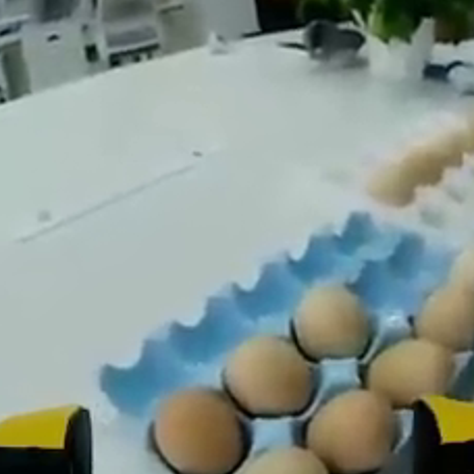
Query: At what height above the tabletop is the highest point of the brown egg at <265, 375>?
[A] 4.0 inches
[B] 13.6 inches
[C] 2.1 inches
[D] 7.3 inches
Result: C
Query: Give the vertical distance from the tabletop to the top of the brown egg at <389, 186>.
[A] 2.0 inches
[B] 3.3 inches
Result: A
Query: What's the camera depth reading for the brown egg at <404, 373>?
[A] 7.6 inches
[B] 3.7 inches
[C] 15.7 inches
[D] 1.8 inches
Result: A
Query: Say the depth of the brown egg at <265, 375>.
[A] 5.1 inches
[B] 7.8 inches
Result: B
